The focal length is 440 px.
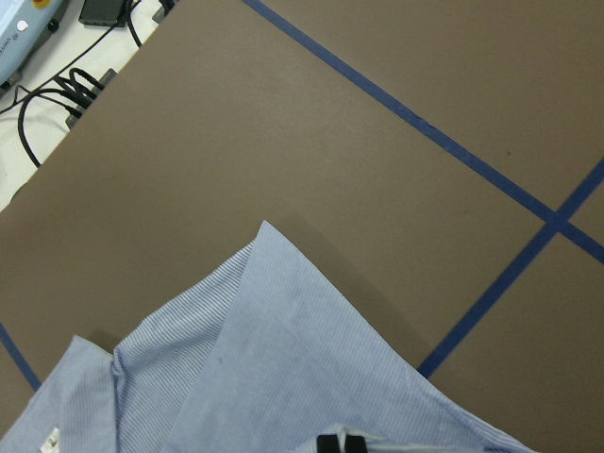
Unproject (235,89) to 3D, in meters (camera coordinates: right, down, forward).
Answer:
(-0.063, -0.127, 0.408)

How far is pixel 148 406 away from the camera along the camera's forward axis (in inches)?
14.33

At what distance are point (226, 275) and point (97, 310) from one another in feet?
0.43

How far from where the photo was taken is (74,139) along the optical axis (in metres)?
0.45

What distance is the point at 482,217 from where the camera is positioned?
0.33 metres

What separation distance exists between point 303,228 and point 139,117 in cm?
20.8

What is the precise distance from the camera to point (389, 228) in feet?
1.12

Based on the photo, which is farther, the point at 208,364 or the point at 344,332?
the point at 208,364

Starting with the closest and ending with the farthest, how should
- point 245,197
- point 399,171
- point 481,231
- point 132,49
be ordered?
point 481,231
point 399,171
point 245,197
point 132,49

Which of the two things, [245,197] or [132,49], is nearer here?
[245,197]

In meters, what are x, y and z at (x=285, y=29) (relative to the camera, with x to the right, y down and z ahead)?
(-0.017, -0.183, 0.407)

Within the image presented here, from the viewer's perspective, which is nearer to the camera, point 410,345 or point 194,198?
point 410,345

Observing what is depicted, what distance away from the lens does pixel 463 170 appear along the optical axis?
0.34m

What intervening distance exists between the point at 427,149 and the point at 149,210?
253 mm

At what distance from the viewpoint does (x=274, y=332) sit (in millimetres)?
346

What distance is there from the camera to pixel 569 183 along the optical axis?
317mm

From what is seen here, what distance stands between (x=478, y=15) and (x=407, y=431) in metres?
0.33

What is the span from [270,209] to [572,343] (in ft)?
0.80

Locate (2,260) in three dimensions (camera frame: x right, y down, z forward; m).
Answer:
(-0.302, 0.036, 0.437)

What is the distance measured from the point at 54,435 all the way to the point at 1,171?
1.302ft

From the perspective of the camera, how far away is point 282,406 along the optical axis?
1.080 feet

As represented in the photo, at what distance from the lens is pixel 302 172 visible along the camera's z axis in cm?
37.1

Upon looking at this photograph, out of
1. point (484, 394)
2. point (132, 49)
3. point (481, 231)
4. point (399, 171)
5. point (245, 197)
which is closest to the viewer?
point (484, 394)
